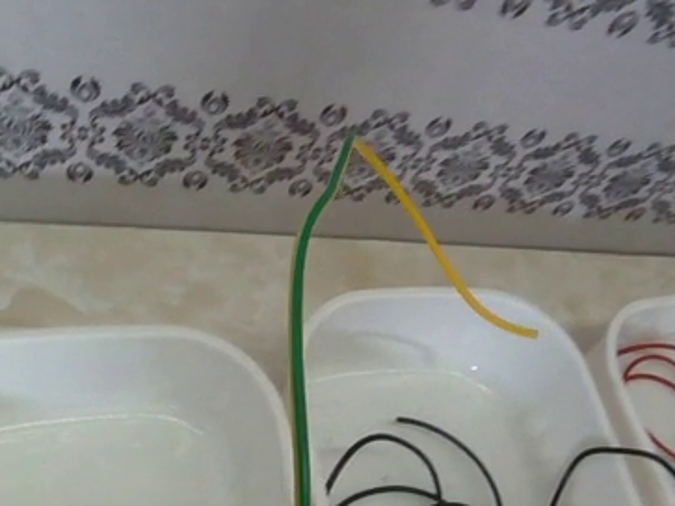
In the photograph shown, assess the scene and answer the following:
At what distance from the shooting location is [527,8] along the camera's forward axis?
34.4 cm

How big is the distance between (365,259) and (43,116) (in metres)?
0.206

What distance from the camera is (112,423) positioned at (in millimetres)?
342

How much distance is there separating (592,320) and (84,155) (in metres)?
0.338

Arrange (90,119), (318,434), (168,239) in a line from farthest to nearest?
(168,239) > (318,434) > (90,119)

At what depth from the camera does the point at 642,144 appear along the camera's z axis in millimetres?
446

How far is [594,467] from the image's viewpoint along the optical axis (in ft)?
1.231

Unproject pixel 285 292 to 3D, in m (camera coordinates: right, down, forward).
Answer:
(-0.031, 0.024, 0.426)

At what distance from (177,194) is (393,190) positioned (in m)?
0.123

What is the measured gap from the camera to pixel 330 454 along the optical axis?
0.372 m

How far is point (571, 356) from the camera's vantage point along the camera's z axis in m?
0.388

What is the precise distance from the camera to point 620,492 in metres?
0.358

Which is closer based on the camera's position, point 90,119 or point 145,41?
point 145,41

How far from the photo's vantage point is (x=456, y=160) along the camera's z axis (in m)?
0.425

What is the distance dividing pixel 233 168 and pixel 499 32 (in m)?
0.147

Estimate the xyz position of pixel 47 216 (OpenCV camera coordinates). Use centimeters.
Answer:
(-15.8, -2.0, 39.4)

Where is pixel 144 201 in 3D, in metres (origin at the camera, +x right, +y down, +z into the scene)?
(-0.106, -0.028, 0.402)

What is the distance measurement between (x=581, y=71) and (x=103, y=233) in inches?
10.46

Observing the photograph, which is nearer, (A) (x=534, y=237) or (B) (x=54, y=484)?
(B) (x=54, y=484)

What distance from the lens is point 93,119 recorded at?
0.347 metres

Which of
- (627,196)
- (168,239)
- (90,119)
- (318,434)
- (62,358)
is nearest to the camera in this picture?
(62,358)

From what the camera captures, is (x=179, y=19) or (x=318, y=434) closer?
(x=179, y=19)

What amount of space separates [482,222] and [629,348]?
0.124 m
